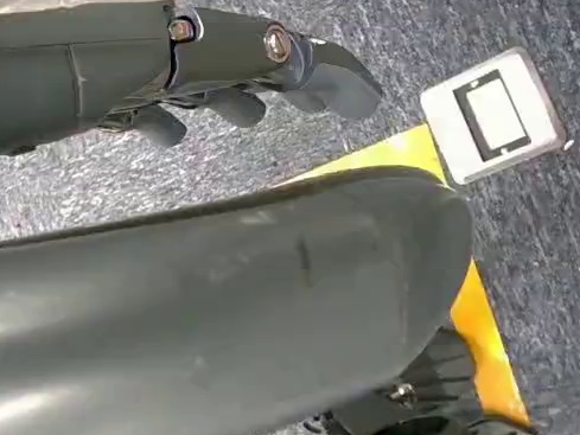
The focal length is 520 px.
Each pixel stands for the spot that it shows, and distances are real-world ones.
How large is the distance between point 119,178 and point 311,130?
0.828 ft

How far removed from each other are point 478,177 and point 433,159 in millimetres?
45

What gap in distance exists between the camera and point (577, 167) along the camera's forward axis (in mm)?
507

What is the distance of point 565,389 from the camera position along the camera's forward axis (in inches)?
20.93

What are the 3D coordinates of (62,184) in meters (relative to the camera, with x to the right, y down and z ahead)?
(-0.305, -0.045, 0.661)

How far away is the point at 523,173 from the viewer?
0.519 meters

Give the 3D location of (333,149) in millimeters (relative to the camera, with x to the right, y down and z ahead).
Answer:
(45, -72, 565)

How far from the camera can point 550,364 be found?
532mm

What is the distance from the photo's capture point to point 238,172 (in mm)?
596

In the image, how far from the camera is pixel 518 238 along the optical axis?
525mm

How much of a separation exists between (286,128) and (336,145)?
2.31 inches

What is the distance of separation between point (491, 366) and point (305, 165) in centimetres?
27.6

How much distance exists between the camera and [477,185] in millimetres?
533

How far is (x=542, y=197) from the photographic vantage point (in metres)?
0.516

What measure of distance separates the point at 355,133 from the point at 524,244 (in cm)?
19.7

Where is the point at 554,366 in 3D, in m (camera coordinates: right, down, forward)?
(0.256, 0.147, 0.531)

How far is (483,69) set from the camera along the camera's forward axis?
0.516m

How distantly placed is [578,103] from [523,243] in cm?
13.6
